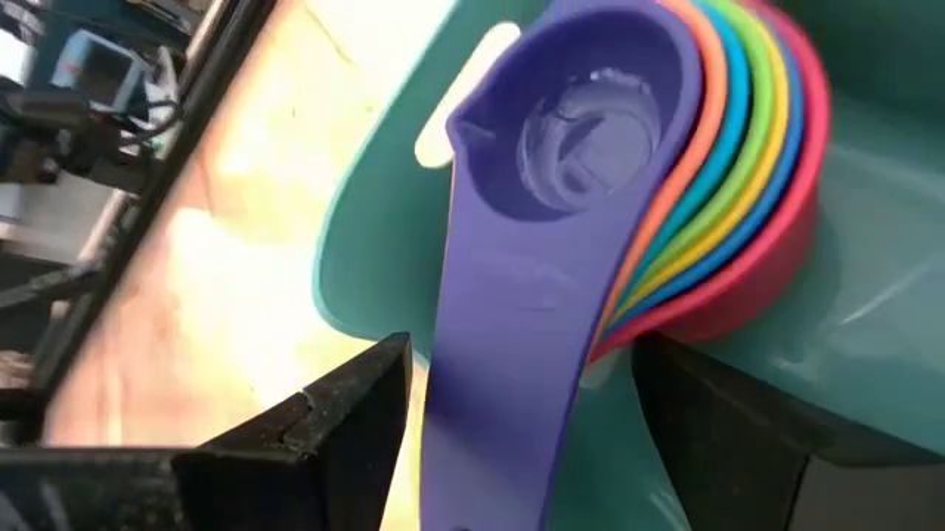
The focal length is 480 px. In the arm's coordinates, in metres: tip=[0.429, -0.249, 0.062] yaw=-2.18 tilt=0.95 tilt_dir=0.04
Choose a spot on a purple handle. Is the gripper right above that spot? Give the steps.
Purple handle: pixel (495, 370)
Going straight down, the gripper lands at: (519, 347)
Offset right in the picture ≈ 0.005 m, ignoring height (the point only appears left of the landing spot because of the viewpoint)
Offset up in the picture ≈ -0.007 m
Picture right, in the arm's axes = (cos(yaw), sin(yaw)) = (cos(-2.18), sin(-2.18)) = (-0.572, -0.820)
Picture up, in the arm's axes = (-sin(yaw), cos(yaw)) = (0.820, -0.572)
Move = offset right × picture right + offset up × picture up = 0.005 × (-0.572, -0.820) + (-0.007) × (0.820, -0.572) = (-0.009, 0.000) m
Target = tip + move = (0.429, -0.249) + (-0.009, 0.000) = (0.420, -0.249) m
Distance to move = √((-0.009)² + 0.000²) = 0.009 m
Lined up (within 0.02 m)? 0.009 < 0.02, so yes
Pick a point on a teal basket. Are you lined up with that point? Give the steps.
Teal basket: pixel (371, 251)
Going straight down, the gripper lands at: (519, 347)
Offset right in the picture ≈ -0.048 m
Offset up in the picture ≈ 0.034 m
Picture right, in the arm's axes = (cos(yaw), sin(yaw)) = (cos(-2.18), sin(-2.18)) = (-0.572, -0.820)
Picture up, in the arm's axes = (-sin(yaw), cos(yaw)) = (0.820, -0.572)
Move = offset right × picture right + offset up × picture up = -0.048 × (-0.572, -0.820) + 0.034 × (0.820, -0.572) = (0.055, 0.020) m
Target = tip + move = (0.429, -0.249) + (0.055, 0.020) = (0.484, -0.229) m
Distance to move = √(0.055² + 0.020²) = 0.059 m
Lined up (within 0.02 m)? 0.059 ≥ 0.02, so no
